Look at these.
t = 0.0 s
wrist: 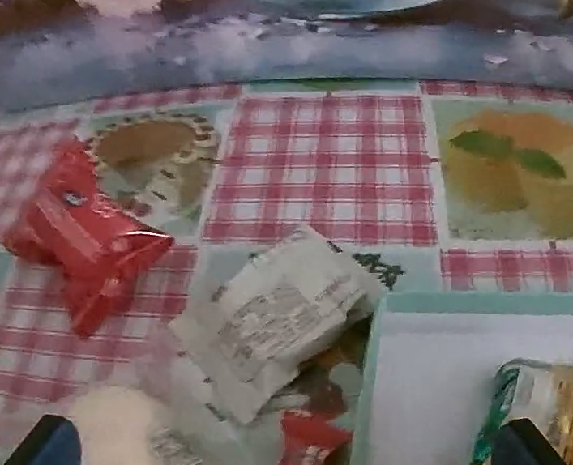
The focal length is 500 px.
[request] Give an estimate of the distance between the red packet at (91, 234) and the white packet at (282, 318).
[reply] 9.8 centimeters
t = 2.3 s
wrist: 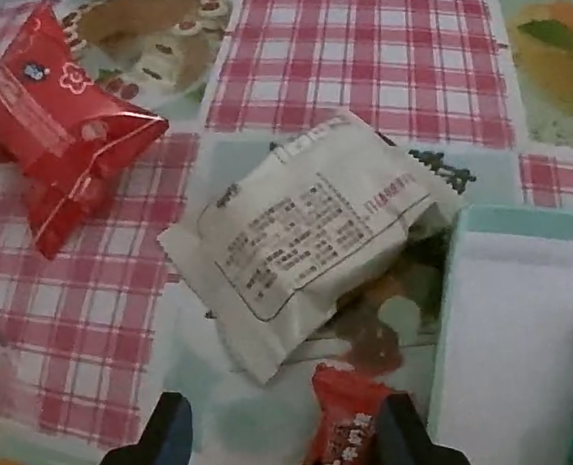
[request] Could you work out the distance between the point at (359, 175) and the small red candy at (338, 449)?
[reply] 8.3 centimeters
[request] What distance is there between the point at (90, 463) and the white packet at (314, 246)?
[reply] 10.2 centimeters
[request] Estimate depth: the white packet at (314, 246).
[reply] 14.8 centimeters
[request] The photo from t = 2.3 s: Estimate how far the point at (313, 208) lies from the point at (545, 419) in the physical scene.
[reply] 9.8 centimeters
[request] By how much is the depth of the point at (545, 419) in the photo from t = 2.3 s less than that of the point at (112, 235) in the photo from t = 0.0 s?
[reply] 9.7 centimeters
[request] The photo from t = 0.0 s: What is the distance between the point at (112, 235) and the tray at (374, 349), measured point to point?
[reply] 13.0 centimeters
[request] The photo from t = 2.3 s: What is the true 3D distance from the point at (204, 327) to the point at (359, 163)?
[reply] 7.3 centimeters
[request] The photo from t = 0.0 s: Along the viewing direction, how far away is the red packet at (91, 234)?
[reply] 22.2 centimeters
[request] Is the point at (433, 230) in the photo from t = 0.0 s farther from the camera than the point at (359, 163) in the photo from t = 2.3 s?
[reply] yes
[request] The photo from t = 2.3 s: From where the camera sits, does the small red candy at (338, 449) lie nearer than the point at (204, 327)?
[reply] yes
